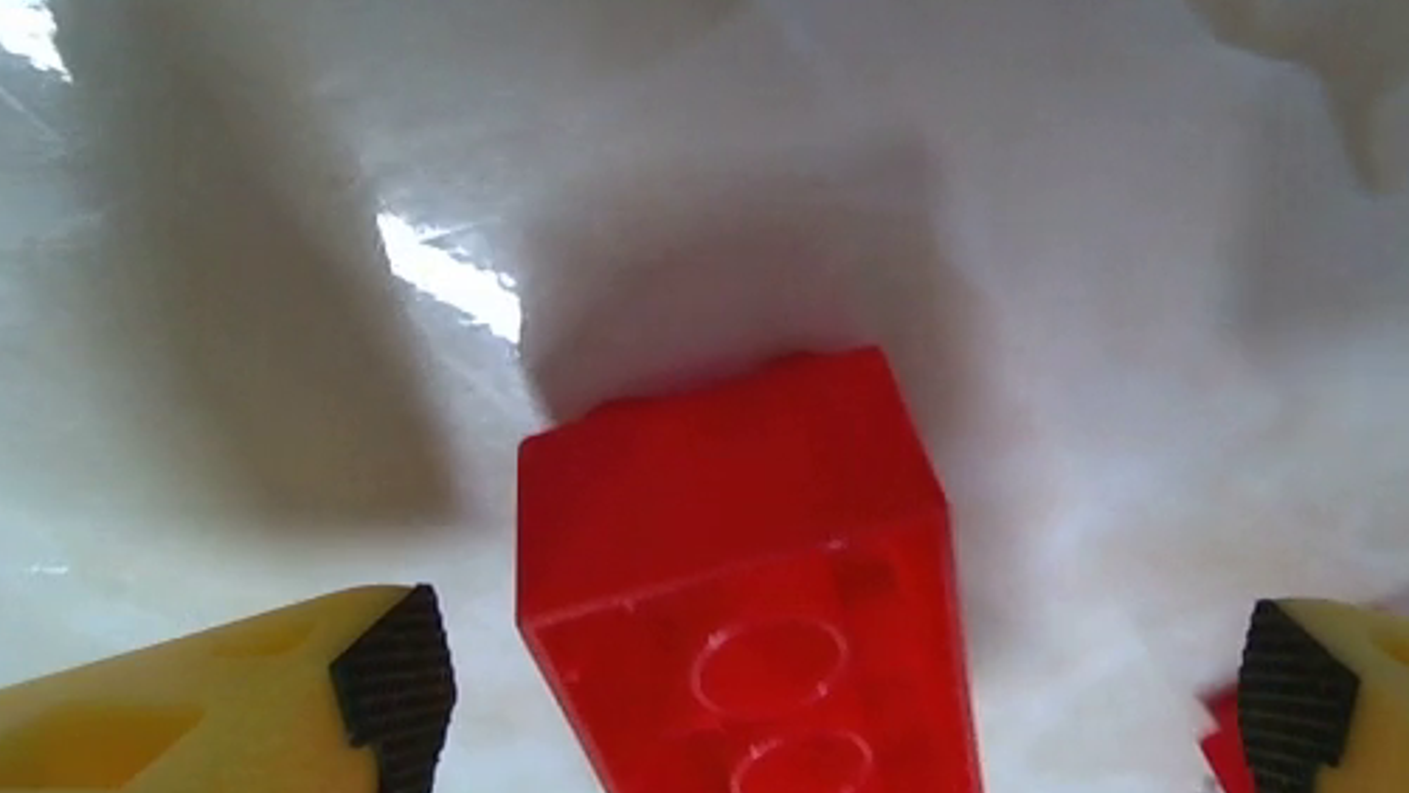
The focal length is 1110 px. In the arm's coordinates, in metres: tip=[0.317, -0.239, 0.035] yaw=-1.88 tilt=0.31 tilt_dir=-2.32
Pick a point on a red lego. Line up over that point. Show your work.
Red lego: pixel (760, 642)
Going straight down, the gripper lands at: (846, 646)
Gap right in the picture ≈ -0.008 m
Gap up in the picture ≈ 0.007 m
Picture right, in the arm's axes = (cos(yaw), sin(yaw)) = (cos(-1.88), sin(-1.88)) = (-0.304, -0.953)
Picture up, in the arm's axes = (-sin(yaw), cos(yaw)) = (0.953, -0.304)
Move = gap right · picture right + gap up · picture up = -0.008 · (-0.304, -0.953) + 0.007 · (0.953, -0.304) = (0.009, 0.005) m
New position = tip + move = (0.317, -0.239) + (0.009, 0.005) = (0.326, -0.234) m
Distance to move = √(0.009² + 0.005²) = 0.010 m
Lined up before the move (within 0.02 m)? 0.010 < 0.02, so yes
